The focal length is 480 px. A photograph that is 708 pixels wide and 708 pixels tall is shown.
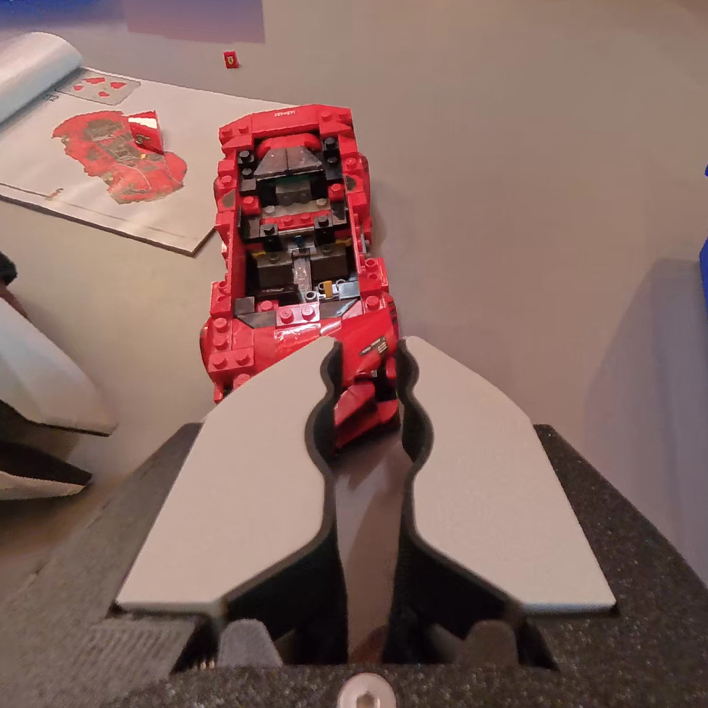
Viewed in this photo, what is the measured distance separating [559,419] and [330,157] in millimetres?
154

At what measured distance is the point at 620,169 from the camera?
0.239 m

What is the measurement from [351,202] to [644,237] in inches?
5.24

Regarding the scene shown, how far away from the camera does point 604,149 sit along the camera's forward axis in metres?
0.249

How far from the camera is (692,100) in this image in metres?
0.264

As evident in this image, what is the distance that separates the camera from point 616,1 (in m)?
0.337

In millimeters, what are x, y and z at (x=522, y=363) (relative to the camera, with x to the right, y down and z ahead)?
(67, 4, 183)

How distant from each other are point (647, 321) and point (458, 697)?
183mm

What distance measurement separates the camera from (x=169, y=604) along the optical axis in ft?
0.207

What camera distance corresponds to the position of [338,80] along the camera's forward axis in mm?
316

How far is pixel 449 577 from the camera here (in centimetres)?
6.6

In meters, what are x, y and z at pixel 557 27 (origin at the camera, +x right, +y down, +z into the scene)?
(0.139, -0.219, 0.325)

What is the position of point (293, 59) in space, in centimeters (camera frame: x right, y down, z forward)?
(-3.9, -20.0, 33.8)

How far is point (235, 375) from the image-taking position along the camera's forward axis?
17.1 centimetres

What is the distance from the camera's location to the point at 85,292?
0.232 m
